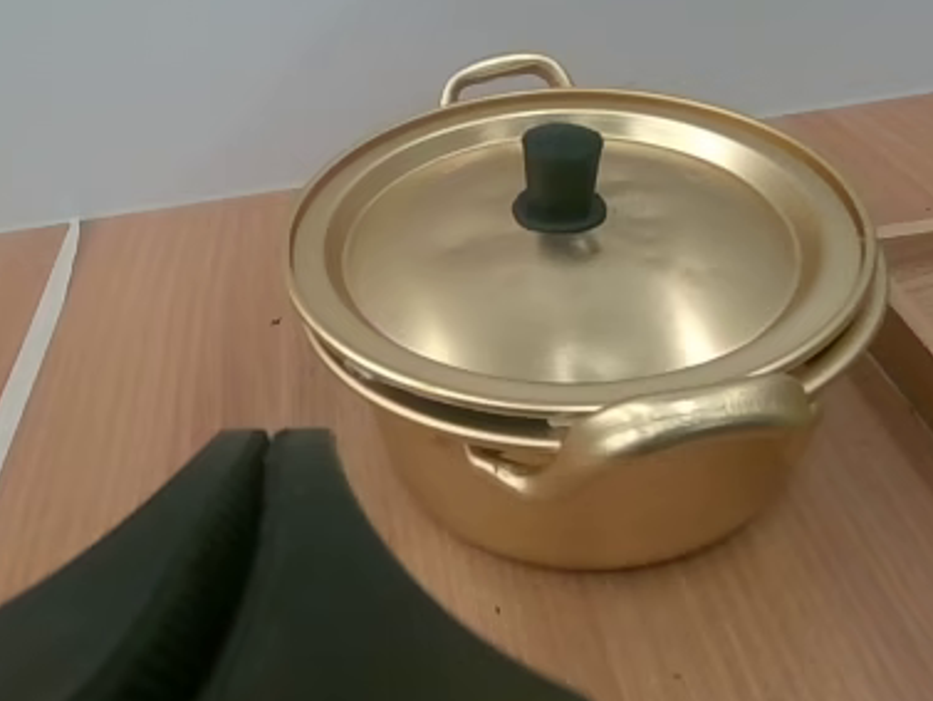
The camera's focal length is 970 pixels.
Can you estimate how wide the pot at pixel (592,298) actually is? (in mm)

163 mm.

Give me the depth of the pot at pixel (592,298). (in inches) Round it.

10 in.

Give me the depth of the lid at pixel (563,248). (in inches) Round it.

11 in.

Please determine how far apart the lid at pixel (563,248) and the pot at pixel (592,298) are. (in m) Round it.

0.02 m.

